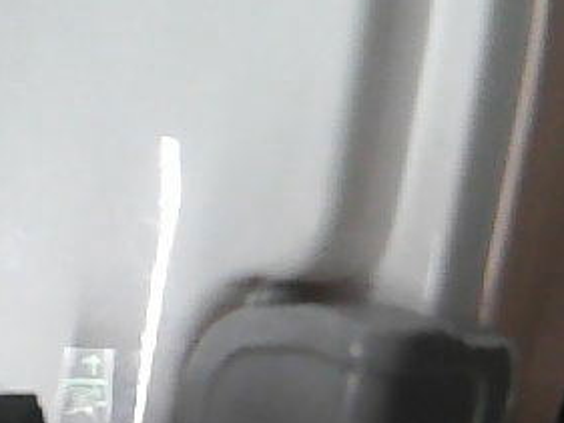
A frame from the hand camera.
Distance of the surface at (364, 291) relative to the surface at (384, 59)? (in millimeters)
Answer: About 23 mm, straight-line.
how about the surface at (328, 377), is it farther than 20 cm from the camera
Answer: no
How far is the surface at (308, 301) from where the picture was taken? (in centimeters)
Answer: Close to 9.8 cm.
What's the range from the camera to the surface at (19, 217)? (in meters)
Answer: 0.141 m.
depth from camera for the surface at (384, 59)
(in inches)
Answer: I'd estimate 3.6 in.
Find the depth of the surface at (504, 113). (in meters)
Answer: About 0.090 m.
